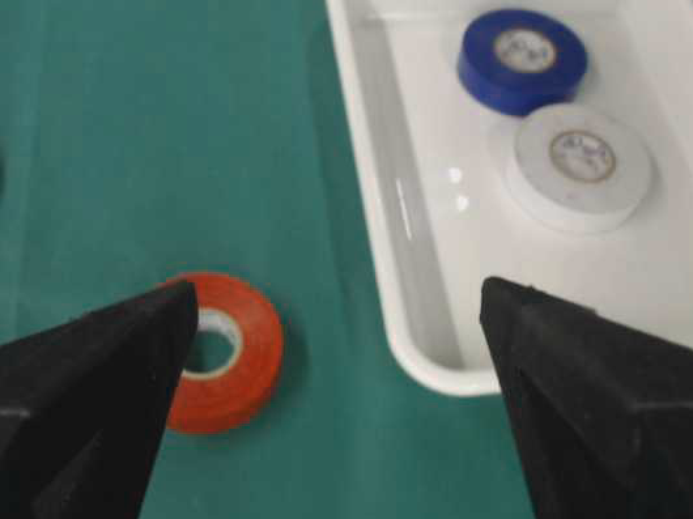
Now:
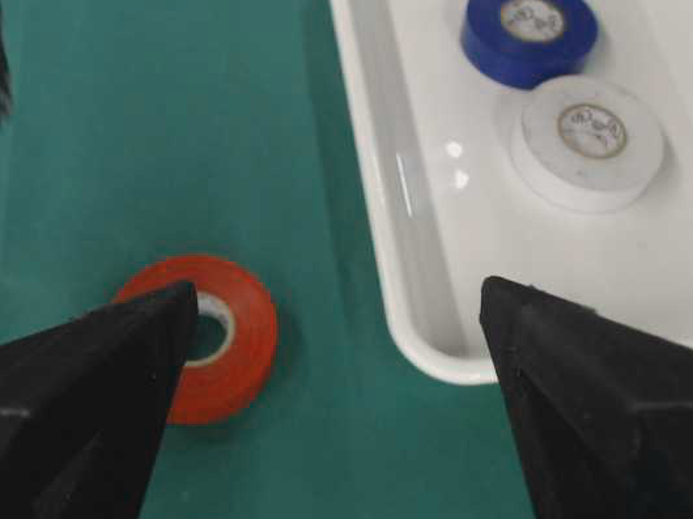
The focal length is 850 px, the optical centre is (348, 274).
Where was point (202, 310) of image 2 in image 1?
[210, 325]
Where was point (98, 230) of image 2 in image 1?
[112, 251]
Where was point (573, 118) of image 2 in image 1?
[564, 144]
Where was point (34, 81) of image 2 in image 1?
[51, 110]
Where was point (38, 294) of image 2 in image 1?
[54, 312]
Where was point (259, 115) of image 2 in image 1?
[265, 142]
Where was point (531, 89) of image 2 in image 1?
[523, 116]
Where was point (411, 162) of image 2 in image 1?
[410, 186]
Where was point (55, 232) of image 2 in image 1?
[71, 252]
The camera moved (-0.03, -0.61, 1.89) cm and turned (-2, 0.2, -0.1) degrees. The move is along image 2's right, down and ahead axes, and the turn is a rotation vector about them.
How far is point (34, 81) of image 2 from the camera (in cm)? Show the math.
Same point in image 1: (51, 110)
Lens distortion: small
Without the rotation = (51, 110) rotated by (2, -0.2, 0.1) degrees = (46, 78)
Shift in x = 46 - 34 = 12 px
Pixels from centre = 46 - 348 = -302 px
Depth = (focal length × move right - pixels from centre × move ahead) / shift = (850 × (-0.03) - (-302) × 1.89) / 12 = (-25.5 - (-570.78)) / 12 = 545.28 / 12 = 45.4 cm
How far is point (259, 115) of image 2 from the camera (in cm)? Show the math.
Same point in image 1: (265, 142)
Lens distortion: small
Without the rotation = (265, 142) rotated by (2, -0.2, 0.1) degrees = (262, 111)
Shift in y = 111 - 115 = -4 px, too small to triangulate
Depth ≈ 45.7 cm
